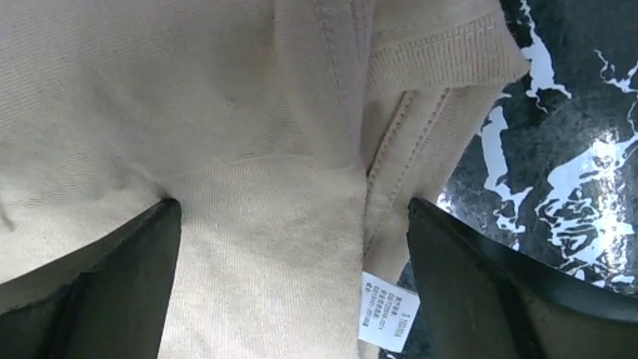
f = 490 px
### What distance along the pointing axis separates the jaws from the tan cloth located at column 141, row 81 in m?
0.012 m

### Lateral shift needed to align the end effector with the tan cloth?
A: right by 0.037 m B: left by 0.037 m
B

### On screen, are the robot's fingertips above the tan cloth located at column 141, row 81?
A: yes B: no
B

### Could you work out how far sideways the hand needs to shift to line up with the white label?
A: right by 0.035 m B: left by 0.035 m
A

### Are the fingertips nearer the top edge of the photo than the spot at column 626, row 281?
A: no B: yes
B

